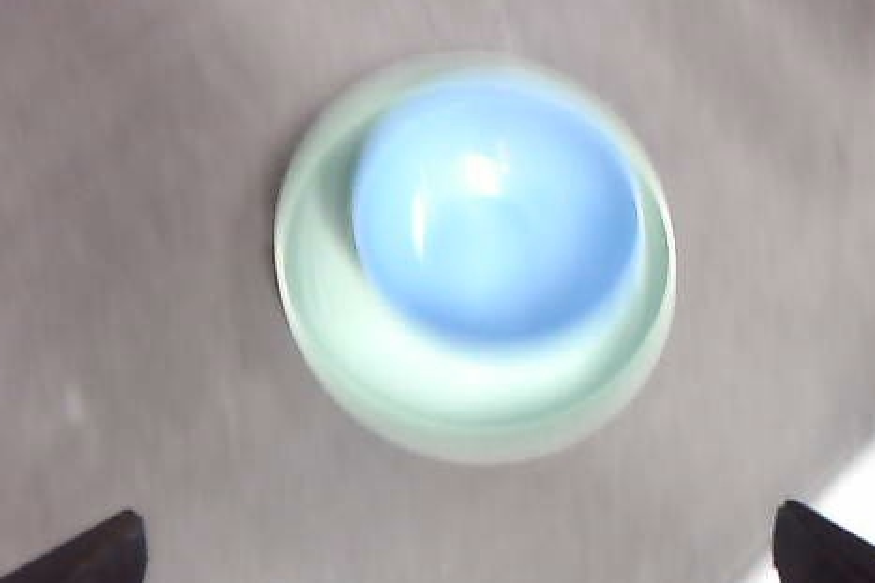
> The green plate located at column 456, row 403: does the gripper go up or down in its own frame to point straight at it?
down
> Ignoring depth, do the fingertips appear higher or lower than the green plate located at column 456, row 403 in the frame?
lower
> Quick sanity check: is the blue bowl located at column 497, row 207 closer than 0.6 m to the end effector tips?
yes
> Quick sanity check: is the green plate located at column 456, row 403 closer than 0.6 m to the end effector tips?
yes
